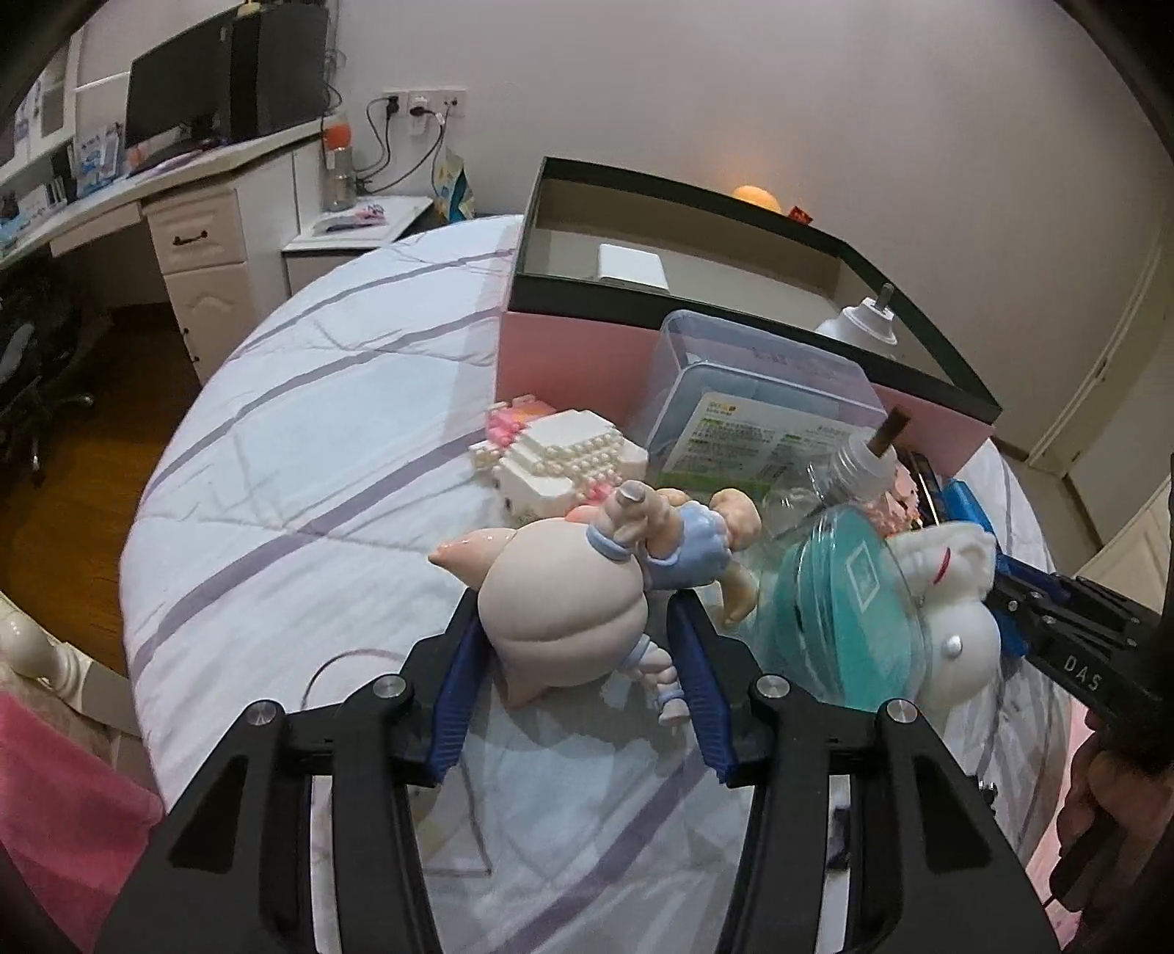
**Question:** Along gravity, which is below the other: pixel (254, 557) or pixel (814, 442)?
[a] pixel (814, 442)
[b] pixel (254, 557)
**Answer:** b

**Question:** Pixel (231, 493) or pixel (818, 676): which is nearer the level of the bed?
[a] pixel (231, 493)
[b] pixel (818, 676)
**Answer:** a

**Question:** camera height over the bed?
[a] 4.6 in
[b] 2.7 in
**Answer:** a

